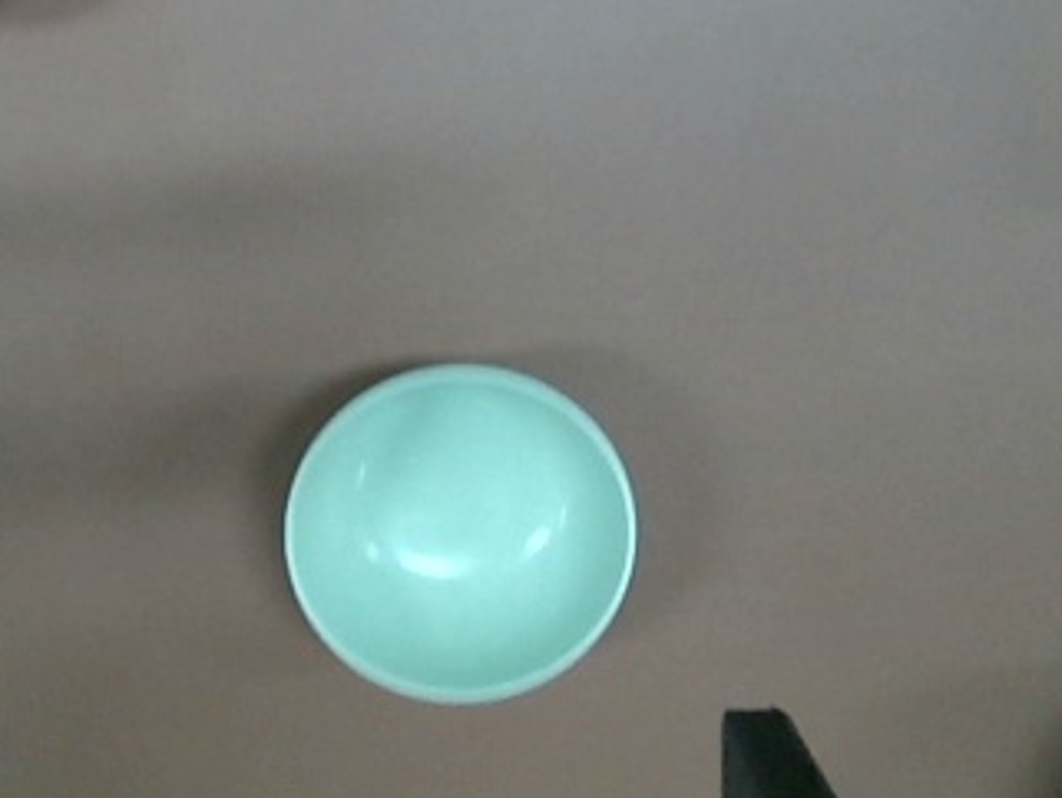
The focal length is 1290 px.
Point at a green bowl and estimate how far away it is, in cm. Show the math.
Position in the image: (461, 508)
Opposite edges: (286, 534), (633, 534)
Size in the image = 633 - 286 = 347 px
Actual size ~ 14.0 cm
Distance = focal length * actual size / size in the image = 1290 * 14.0 / 347 = 52.0 cm
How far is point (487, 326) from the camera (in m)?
0.533
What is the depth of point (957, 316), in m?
0.531
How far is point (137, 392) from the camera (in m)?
0.538
